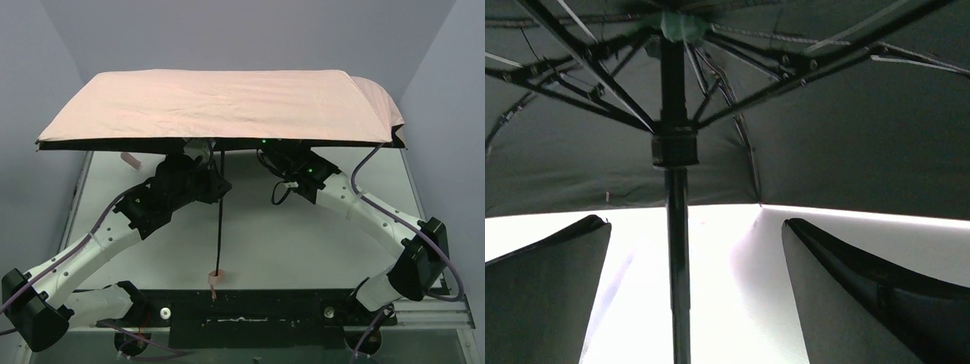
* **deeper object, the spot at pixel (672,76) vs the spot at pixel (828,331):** The spot at pixel (672,76).
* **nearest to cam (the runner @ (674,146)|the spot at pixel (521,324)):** The spot at pixel (521,324).
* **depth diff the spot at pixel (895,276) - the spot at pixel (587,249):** -0.037 metres.
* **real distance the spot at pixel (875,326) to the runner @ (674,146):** 0.100 metres.
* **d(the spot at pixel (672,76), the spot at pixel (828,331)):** 0.112 metres.
